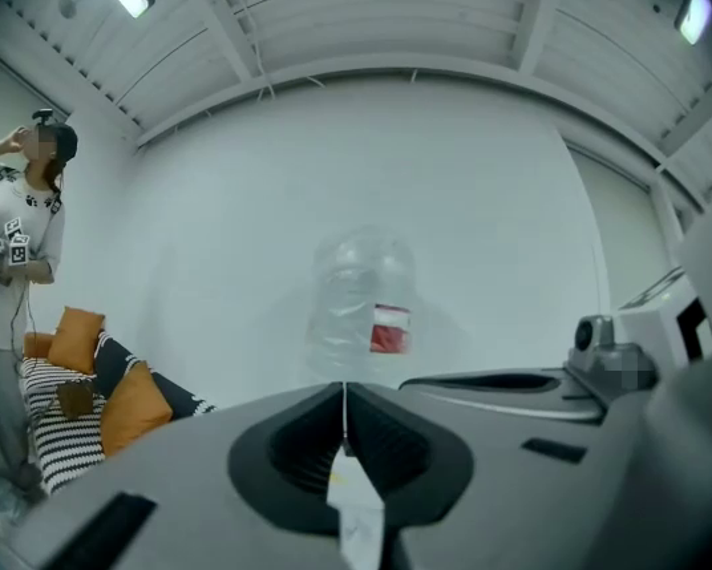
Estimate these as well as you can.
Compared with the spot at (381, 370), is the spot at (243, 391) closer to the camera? Nope.
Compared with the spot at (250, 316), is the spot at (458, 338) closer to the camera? Yep.
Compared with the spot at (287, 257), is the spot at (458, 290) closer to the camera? Yep.
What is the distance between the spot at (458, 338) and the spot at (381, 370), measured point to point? 385 mm.
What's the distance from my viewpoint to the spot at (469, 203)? 751 mm.
